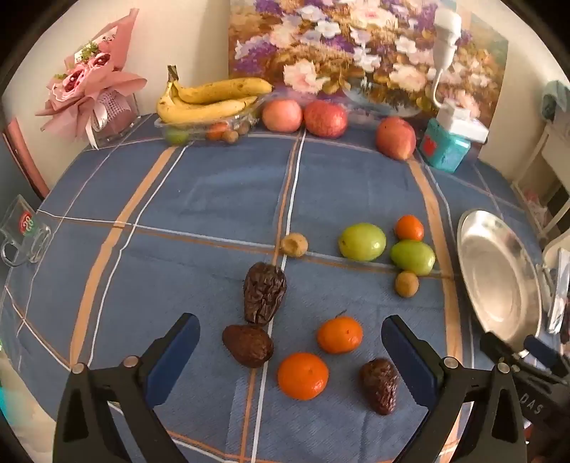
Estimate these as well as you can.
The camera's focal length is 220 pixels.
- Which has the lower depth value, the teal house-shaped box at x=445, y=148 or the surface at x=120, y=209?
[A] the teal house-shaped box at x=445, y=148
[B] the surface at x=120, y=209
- B
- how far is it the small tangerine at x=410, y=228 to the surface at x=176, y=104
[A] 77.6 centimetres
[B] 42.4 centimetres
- B
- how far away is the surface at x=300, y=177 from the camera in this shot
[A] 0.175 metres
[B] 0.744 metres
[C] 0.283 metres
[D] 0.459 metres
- C
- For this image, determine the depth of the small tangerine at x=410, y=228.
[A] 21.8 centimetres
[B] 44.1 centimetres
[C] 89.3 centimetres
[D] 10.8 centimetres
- A
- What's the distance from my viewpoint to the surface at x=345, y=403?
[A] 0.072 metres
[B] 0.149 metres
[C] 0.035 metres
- B
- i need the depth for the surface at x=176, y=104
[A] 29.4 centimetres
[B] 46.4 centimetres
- A
